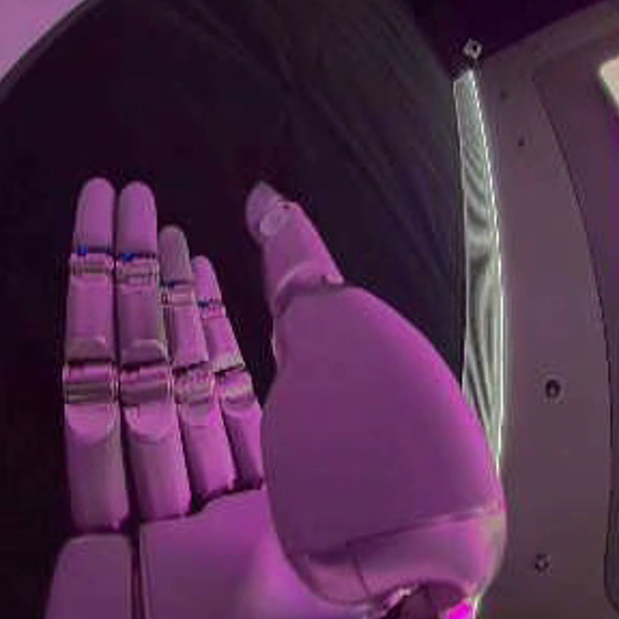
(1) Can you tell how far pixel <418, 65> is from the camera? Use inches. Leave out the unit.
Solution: 60.8
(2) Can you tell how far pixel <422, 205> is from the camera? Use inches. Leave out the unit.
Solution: 52.1
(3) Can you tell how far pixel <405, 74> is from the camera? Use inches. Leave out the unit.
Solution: 54.5
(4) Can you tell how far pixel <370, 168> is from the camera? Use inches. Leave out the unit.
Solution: 40.8
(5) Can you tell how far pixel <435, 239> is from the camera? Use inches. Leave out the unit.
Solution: 53.9
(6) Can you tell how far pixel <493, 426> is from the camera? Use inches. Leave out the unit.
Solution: 57.8
